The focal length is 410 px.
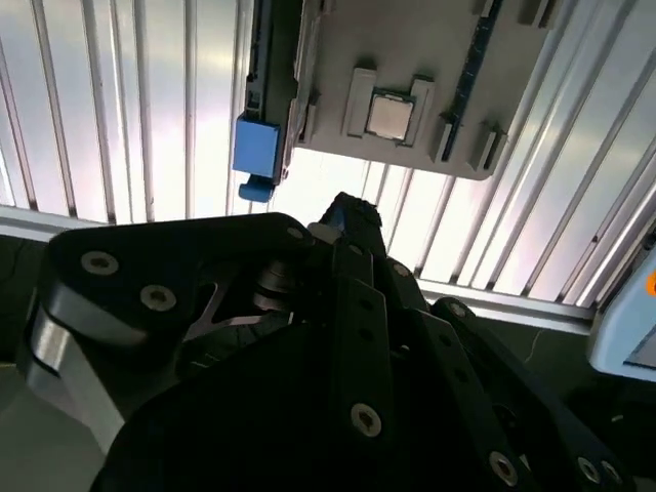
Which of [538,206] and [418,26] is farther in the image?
[538,206]

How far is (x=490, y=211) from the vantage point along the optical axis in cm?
38.8

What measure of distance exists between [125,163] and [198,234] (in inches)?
13.37

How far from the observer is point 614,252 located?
1.328 ft

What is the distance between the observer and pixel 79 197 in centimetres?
40.2

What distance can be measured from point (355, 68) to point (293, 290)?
256 millimetres

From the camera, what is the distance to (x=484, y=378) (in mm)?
104

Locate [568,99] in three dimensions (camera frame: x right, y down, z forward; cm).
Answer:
(20.0, -11.9, 33.2)

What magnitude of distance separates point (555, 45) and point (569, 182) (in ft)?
0.400

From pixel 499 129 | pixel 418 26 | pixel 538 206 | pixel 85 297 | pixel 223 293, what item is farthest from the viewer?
pixel 538 206

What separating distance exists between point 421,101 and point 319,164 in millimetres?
104

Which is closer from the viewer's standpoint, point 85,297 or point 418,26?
point 85,297

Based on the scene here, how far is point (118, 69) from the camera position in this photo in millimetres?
337

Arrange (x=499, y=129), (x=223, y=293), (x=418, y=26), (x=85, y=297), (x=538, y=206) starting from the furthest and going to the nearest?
(x=538, y=206) → (x=499, y=129) → (x=418, y=26) → (x=223, y=293) → (x=85, y=297)

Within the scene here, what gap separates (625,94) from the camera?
32.7 centimetres

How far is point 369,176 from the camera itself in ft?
1.233

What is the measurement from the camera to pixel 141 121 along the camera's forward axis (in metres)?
0.360

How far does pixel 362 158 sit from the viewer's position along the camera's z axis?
1.177 feet

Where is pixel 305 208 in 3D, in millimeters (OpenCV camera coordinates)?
(-20, -35, 397)

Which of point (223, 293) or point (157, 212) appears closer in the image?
point (223, 293)

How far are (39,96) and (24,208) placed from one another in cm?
12.3

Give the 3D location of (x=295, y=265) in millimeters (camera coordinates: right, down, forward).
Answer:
(-8, 6, 111)

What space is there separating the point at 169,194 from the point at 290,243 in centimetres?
32.5
